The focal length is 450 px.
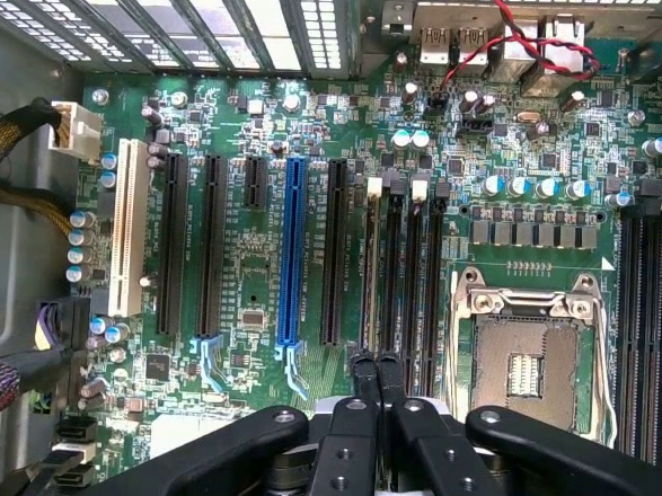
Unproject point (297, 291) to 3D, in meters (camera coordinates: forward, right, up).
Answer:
(0.216, -0.016, -0.021)

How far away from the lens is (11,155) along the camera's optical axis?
0.193 meters

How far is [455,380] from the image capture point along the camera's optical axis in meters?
0.206

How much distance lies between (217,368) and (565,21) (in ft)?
0.744

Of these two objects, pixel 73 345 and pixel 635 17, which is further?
pixel 73 345

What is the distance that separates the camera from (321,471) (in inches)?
3.13

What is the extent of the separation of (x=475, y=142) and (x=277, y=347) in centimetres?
13.8

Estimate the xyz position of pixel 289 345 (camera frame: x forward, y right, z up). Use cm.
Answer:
(21.1, -2.0, -4.6)

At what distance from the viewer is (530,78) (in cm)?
20.4

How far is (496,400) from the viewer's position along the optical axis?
0.212 metres

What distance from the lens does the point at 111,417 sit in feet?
0.744

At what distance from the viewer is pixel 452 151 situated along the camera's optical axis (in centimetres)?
21.8

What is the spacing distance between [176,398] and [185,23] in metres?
0.174

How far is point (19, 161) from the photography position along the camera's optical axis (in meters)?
0.201

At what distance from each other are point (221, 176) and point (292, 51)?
0.068 m

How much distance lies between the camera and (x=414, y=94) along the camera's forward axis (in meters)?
0.211

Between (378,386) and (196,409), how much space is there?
12.8 cm

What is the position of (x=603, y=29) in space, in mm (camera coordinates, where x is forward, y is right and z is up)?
(196, 124, 99)

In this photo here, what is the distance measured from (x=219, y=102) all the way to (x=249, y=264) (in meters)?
0.084
